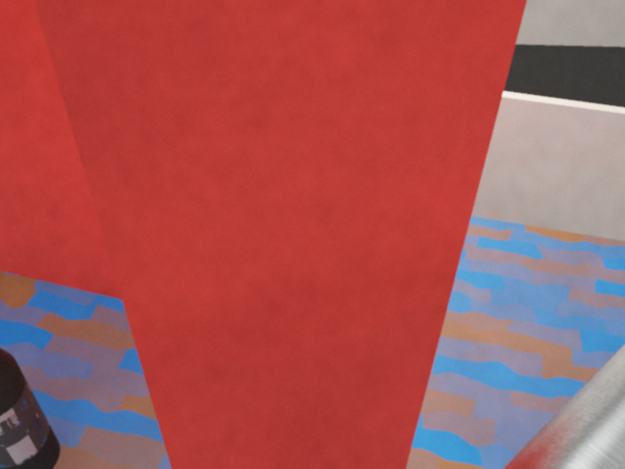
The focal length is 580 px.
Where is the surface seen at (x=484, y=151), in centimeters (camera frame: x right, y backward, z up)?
(9.0, -29.9, 4.4)

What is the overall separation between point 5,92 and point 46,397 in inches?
12.78

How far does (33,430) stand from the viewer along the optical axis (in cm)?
54.0

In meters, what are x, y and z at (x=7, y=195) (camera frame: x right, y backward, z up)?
(-0.350, -0.680, 0.044)

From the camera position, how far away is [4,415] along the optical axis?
1.649 ft

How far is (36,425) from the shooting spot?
54.5cm

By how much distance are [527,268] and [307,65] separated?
67.1cm

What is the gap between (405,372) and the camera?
41.3 centimetres

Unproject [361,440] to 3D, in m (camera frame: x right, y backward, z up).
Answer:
(0.039, -0.453, -0.162)

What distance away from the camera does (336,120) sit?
248 mm

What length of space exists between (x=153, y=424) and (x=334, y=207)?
0.442 meters

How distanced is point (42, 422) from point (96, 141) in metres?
0.441

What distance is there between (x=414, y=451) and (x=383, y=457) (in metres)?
0.124

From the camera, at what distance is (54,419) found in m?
0.626

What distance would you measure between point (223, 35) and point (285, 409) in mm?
253

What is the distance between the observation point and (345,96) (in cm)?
24.2

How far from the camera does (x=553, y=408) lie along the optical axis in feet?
2.104

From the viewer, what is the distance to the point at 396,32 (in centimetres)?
23.2
